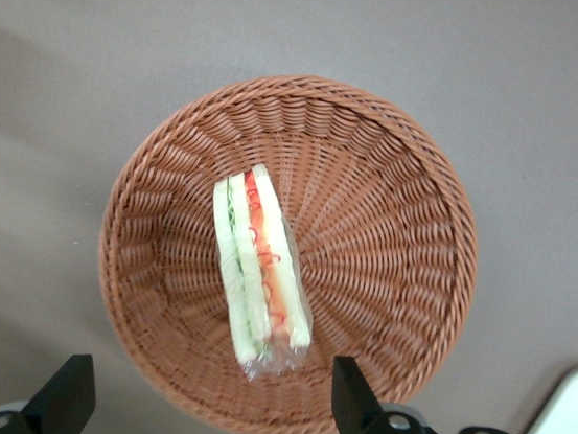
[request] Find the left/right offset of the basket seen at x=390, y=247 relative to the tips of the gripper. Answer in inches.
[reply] Right: 5.4 inches.
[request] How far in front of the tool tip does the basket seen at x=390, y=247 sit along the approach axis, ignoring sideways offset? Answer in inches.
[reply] 7.4 inches.
